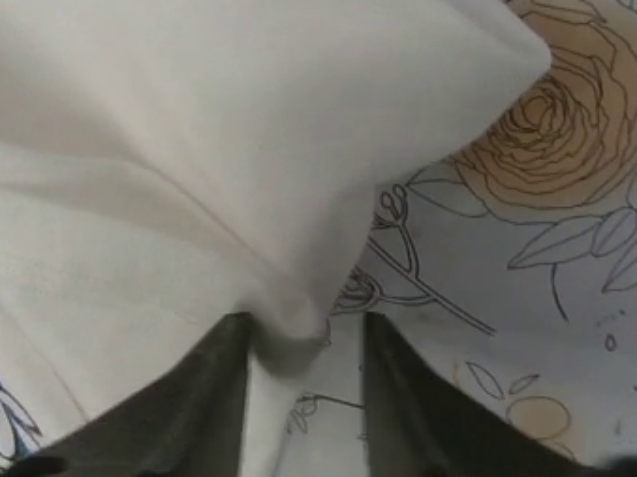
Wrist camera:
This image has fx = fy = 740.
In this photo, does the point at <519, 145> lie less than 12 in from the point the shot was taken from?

Yes.

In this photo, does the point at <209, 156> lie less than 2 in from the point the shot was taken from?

No.

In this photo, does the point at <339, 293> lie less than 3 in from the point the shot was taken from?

No.

